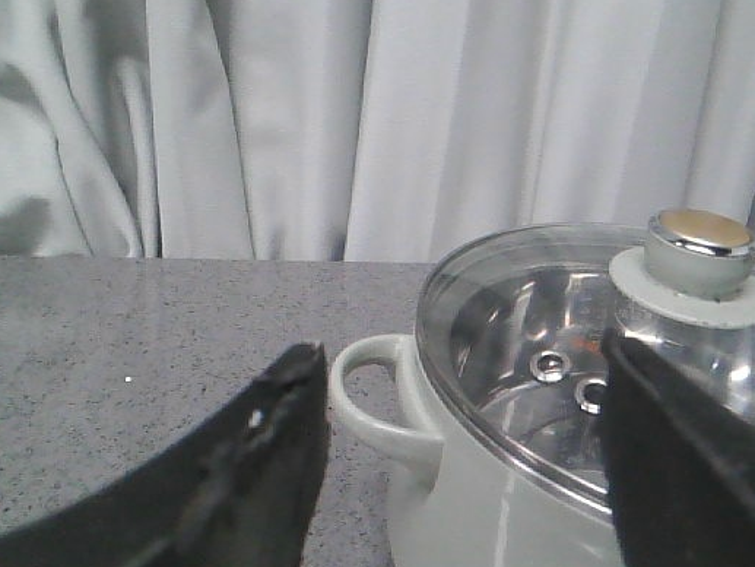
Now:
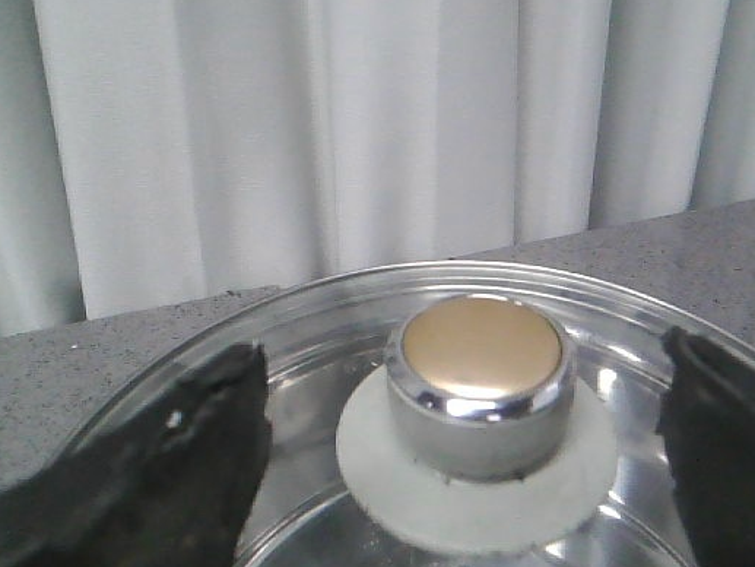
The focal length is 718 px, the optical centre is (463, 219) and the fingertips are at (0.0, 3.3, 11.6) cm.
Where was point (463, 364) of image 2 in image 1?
[696, 230]
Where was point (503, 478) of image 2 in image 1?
[707, 298]
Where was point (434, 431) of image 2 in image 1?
[678, 259]
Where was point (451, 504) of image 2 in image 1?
[679, 302]
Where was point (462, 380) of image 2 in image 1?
[696, 236]
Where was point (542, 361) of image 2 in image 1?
[739, 237]
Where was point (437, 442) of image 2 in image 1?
[677, 267]
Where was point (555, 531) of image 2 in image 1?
[737, 322]
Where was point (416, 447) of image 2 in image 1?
[658, 278]
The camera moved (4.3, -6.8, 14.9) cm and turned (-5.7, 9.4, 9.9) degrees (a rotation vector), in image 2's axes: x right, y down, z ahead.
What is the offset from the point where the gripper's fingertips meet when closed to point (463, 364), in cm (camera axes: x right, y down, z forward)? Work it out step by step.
Match in image 1: (696, 230)
Lens distortion: small
Without the rotation = (696, 230) rotated by (5.7, -9.4, -9.9) degrees = (565, 131)
Disparity in y = 131 - 364 = -233 px
Pixels from centre = 131 - 219 = -88 px
Depth = (focal length · move down - pixels from centre · move ahead) / disparity = (718 · (-6.8) - (-88) · 14.9) / (-233) = (-4882.4 - (-1311.2)) / (-233) = -3571.2 / (-233) = 15.3 cm
Right of the camera = (x - centre x) · depth / focal length = (463 - 463) · 15.3 / 718 = 0.0 cm
Down from the camera = (y - centre y) · depth / focal length = (364 - 219) · 15.3 / 718 = 3.1 cm
From the fingertips = (right, down, depth) - fingertips = (0.0, 3.1, 15.3) - (0.0, 3.3, 11.6) = (0.0, -0.2, 3.7) cm
Is that point where the fingertips would close? no
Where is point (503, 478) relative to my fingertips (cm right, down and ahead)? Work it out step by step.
Match in image 1: (707, 298)
Lens distortion: small
Without the rotation = (707, 298) rotated by (5.7, -9.4, -9.9) degrees = (585, 193)
Disparity in y = 193 - 478 = -285 px
Pixels from centre = 193 - 219 = -26 px
Depth = (focal length · move down - pixels from centre · move ahead) / disparity = (718 · (-6.8) - (-26) · 14.9) / (-285) = (-4882.4 - (-387.4)) / (-285) = -4495 / (-285) = 15.8 cm
Right of the camera = (x - centre x) · depth / focal length = (503 - 463) · 15.8 / 718 = 0.9 cm
Down from the camera = (y - centre y) · depth / focal length = (478 - 219) · 15.8 / 718 = 5.7 cm
From the fingertips = (right, down, depth) - fingertips = (0.9, 5.7, 15.8) - (0.0, 3.3, 11.6) = (0.9, 2.4, 4.2) cm
Is that point where the fingertips would close? no
